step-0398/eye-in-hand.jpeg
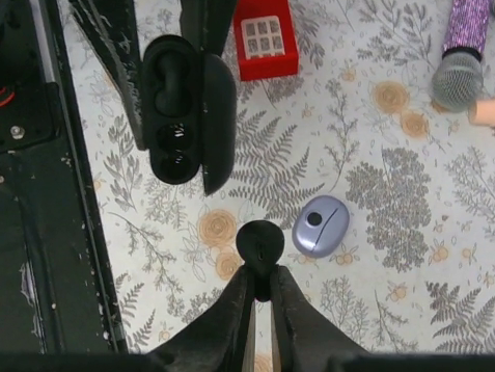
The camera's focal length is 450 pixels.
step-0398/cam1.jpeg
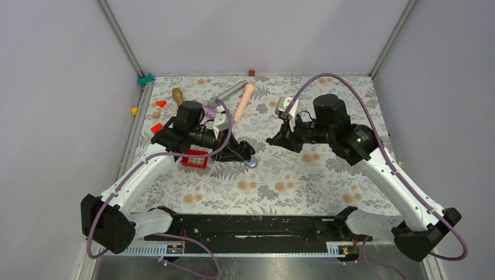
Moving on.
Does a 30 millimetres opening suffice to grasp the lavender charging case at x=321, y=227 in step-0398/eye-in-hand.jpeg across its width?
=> Nope.
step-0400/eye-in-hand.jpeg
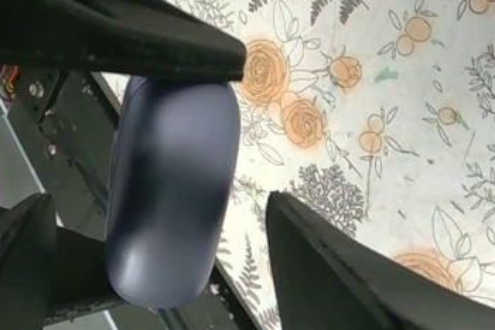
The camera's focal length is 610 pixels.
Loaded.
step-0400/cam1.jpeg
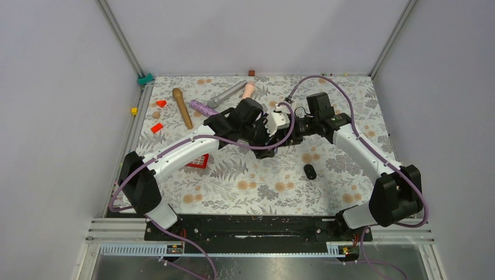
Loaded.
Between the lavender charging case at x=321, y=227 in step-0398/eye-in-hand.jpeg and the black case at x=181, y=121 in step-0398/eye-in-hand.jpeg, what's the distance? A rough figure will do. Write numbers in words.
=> Two hundred fifty-five millimetres.
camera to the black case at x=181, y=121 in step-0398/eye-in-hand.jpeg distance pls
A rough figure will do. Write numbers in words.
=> One hundred ninety-six millimetres.
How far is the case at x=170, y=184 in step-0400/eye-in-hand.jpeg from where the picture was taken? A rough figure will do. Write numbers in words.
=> One hundred thirty-two millimetres.
